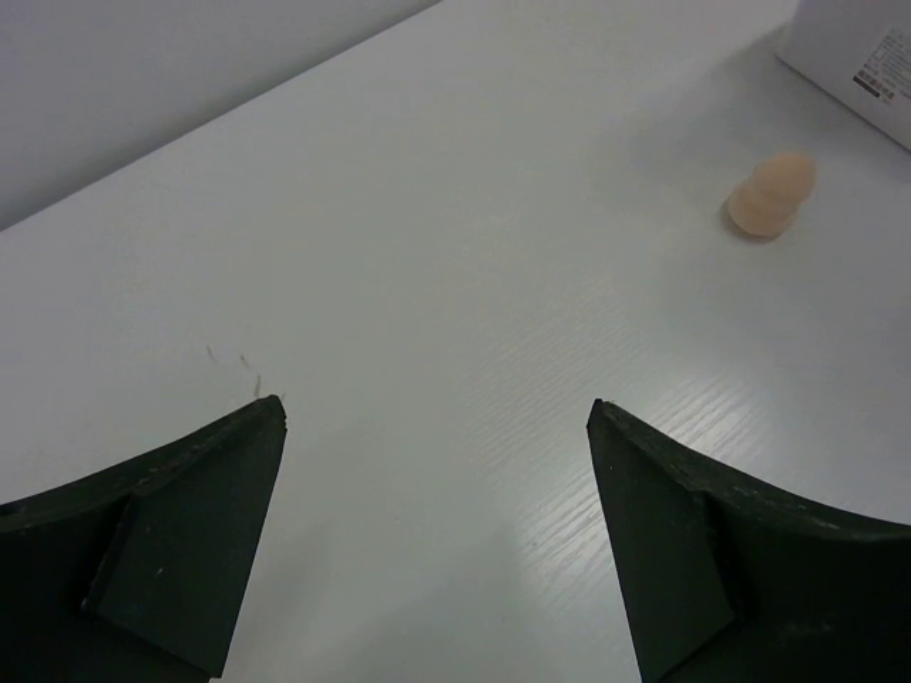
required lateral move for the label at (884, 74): Right
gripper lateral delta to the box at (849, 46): 0.272 metres right
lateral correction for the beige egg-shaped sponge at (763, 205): Right
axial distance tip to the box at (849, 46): 0.309 metres
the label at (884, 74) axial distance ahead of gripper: 0.286 metres
